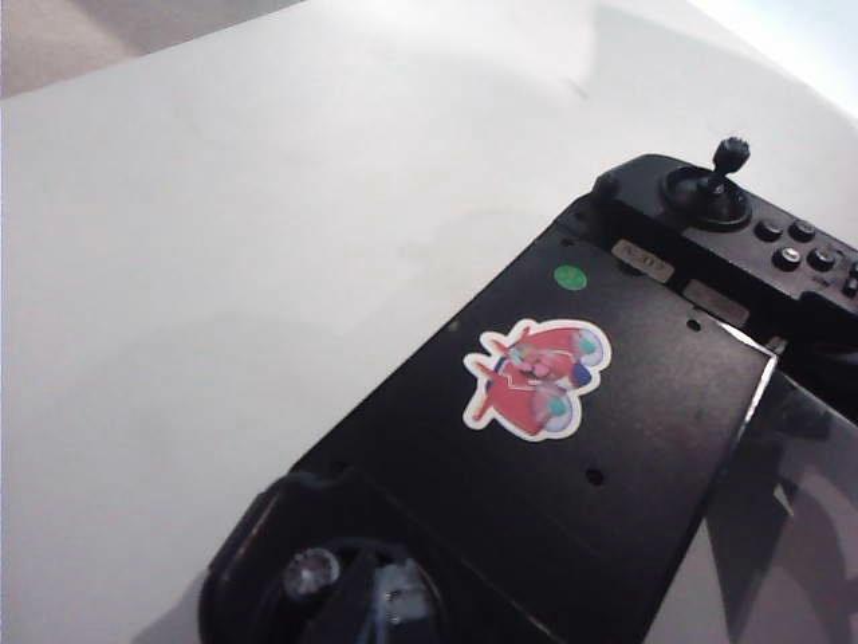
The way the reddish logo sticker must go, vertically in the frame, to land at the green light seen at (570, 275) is up.
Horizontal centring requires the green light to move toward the left.
